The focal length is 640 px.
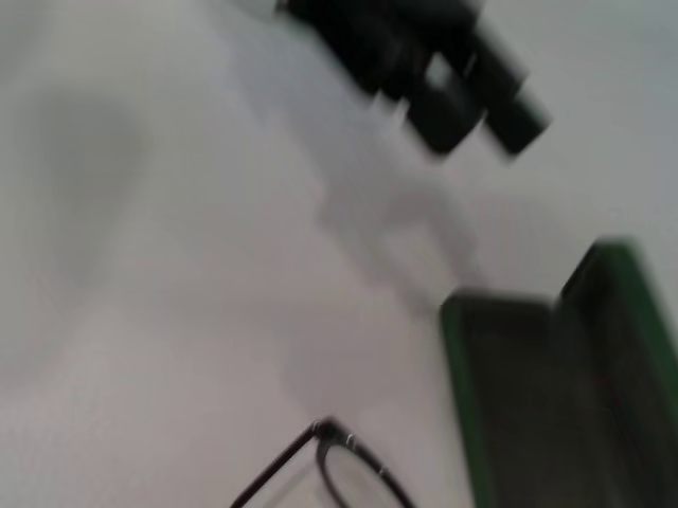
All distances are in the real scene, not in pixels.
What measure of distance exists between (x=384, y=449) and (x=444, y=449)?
2.9cm

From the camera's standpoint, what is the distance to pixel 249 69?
1.193ft

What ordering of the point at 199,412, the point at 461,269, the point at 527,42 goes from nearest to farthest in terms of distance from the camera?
the point at 199,412
the point at 461,269
the point at 527,42

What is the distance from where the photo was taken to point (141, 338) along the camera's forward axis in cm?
27.3

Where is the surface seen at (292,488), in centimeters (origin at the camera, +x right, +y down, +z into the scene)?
(-2.1, 9.4, 25.9)

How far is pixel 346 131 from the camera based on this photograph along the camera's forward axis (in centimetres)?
36.2

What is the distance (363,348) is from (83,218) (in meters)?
0.141

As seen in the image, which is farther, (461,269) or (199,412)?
(461,269)

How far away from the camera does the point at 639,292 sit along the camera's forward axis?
0.281 metres

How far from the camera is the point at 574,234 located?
37.7 centimetres

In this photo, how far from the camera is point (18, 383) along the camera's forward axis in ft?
0.822

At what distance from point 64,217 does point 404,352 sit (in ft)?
0.548

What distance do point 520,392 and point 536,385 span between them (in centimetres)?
1.0

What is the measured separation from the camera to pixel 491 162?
387mm

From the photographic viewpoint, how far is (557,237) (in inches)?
14.62

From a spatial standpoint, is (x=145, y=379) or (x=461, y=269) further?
(x=461, y=269)

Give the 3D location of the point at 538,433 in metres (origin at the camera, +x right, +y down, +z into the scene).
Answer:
(0.088, 0.081, 0.295)

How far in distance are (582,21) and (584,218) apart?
203 mm

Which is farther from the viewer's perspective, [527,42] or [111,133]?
[527,42]

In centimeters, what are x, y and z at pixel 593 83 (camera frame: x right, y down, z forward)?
(17.8, -12.4, 46.5)

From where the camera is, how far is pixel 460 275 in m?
0.336

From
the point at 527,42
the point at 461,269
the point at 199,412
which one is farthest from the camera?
the point at 527,42

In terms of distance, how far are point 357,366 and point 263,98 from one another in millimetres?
160
